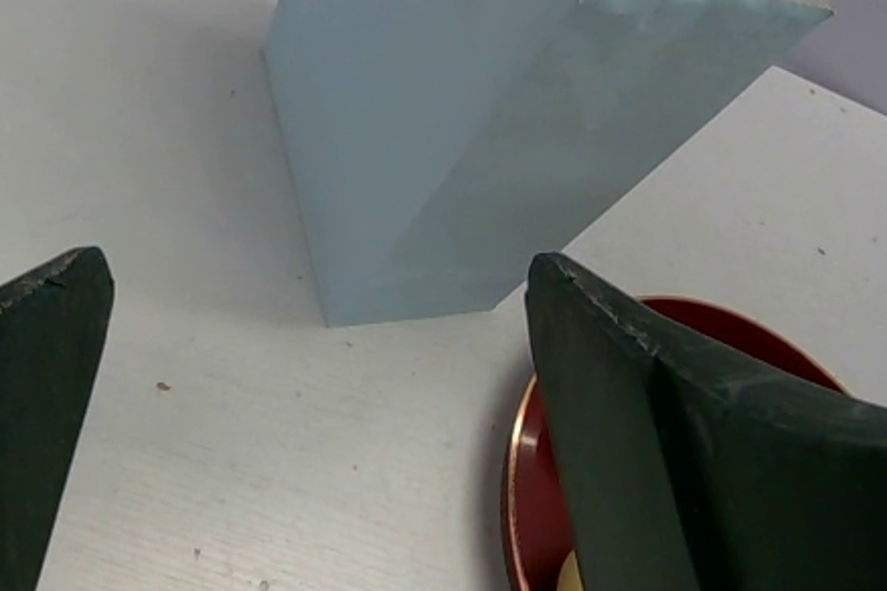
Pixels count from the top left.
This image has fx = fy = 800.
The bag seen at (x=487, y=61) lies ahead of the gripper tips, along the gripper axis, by 13.9 centimetres.
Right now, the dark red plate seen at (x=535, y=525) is 32.9 centimetres from the gripper tips.
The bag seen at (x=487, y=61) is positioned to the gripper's right.
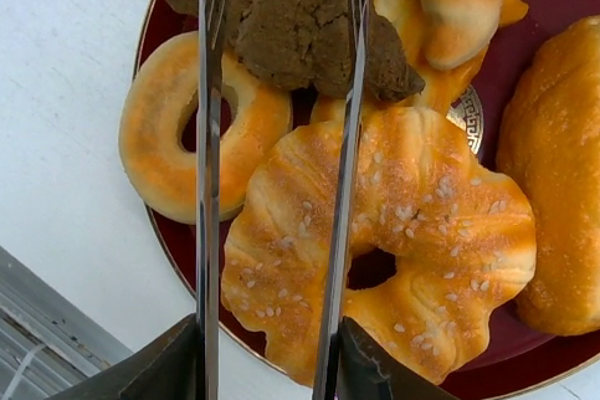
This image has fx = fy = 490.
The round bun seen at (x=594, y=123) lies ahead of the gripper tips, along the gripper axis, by 9.2 centimetres.
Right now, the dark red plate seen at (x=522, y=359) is 18.6 centimetres from the gripper tips.
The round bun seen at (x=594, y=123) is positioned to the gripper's right.
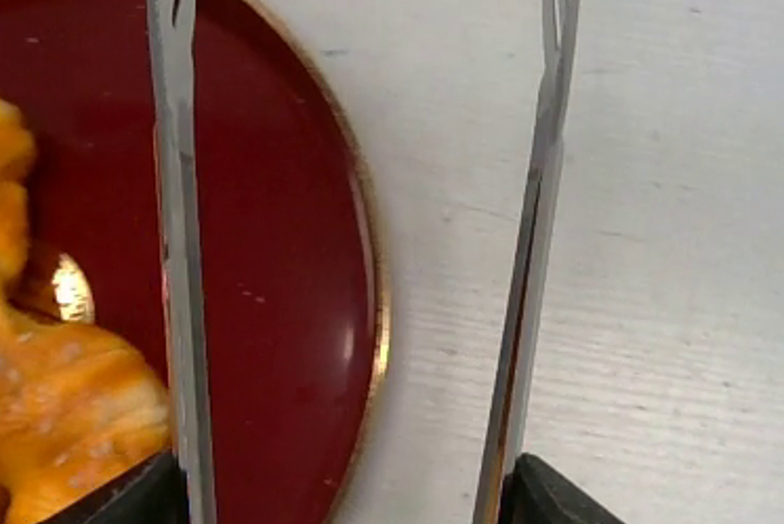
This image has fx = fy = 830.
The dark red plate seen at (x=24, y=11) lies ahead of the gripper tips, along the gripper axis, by 24.0 centimetres.
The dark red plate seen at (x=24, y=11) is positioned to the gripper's left.
